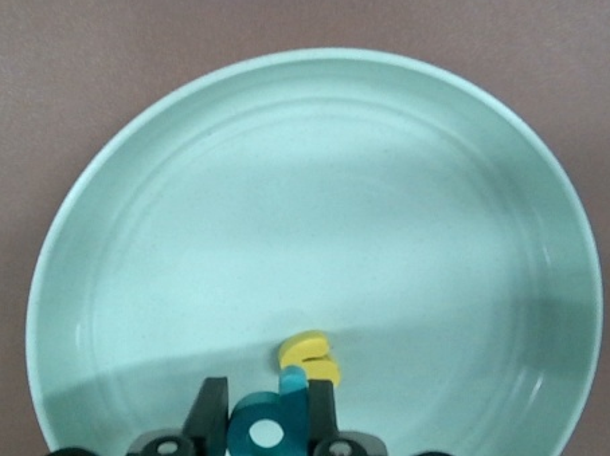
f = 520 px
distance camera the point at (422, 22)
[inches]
7.3 inches.
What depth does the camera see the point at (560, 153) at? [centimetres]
Close to 20.1 centimetres.
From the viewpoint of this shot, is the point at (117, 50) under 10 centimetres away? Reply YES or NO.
NO
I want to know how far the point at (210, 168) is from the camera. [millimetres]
Depth: 181 millimetres.
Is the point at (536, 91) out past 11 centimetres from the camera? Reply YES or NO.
YES
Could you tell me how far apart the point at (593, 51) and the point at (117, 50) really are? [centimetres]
About 17.5 centimetres apart.
